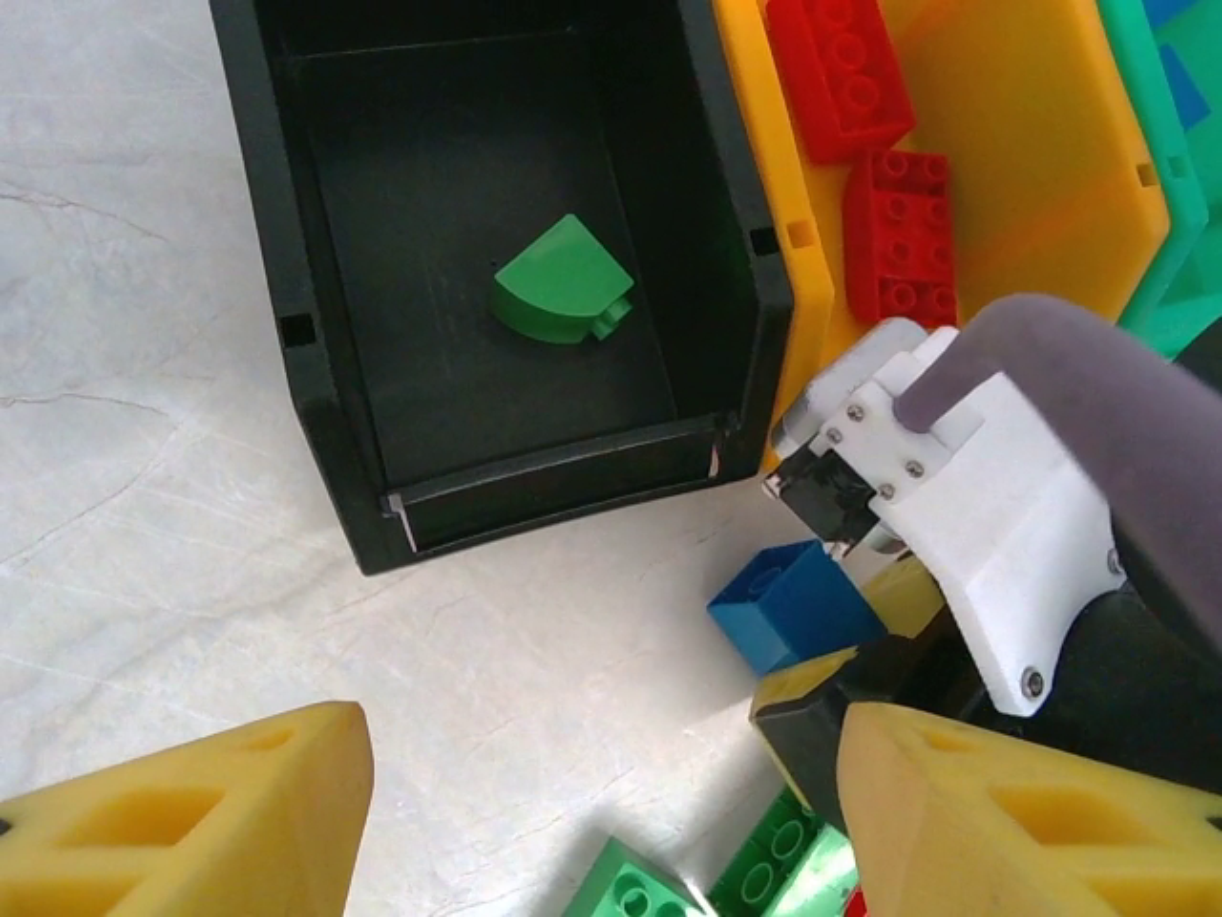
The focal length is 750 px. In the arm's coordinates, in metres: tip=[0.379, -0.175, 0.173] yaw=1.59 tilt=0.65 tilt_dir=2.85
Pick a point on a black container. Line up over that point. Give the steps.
Black container: pixel (268, 230)
Going straight down, the gripper lands at: (495, 647)
Error right in the picture ≈ -0.058 m
Error up in the picture ≈ 0.096 m
Picture right, in the arm's axes = (cos(yaw), sin(yaw)) = (cos(1.59), sin(1.59)) = (-0.019, 1.000)
Picture up, in the arm's axes = (-sin(yaw), cos(yaw)) = (-1.000, -0.019)
Move = error right × picture right + error up × picture up = -0.058 × (-0.019, 1.000) + 0.096 × (-1.000, -0.019) = (-0.095, -0.060) m
Target = tip + move = (0.379, -0.175) + (-0.095, -0.060) = (0.284, -0.235) m
Length of the move = √((-0.095)² + (-0.060)²) = 0.112 m
Lined up before the move (within 0.02 m)? 0.112 ≥ 0.02, so no
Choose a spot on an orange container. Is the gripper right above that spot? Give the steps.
Orange container: pixel (1032, 136)
Going straight down, the gripper lands at: (495, 647)
Error right in the picture ≈ 0.163 m
Error up in the picture ≈ 0.161 m
Picture right, in the arm's axes = (cos(yaw), sin(yaw)) = (cos(1.59), sin(1.59)) = (-0.019, 1.000)
Picture up, in the arm's axes = (-sin(yaw), cos(yaw)) = (-1.000, -0.019)
Move = error right × picture right + error up × picture up = 0.163 × (-0.019, 1.000) + 0.161 × (-1.000, -0.019) = (-0.164, 0.160) m
Target = tip + move = (0.379, -0.175) + (-0.164, 0.160) = (0.215, -0.015) m
Length of the move = √((-0.164)² + 0.160²) = 0.229 m
Lined up (within 0.02 m)? 0.229 ≥ 0.02, so no
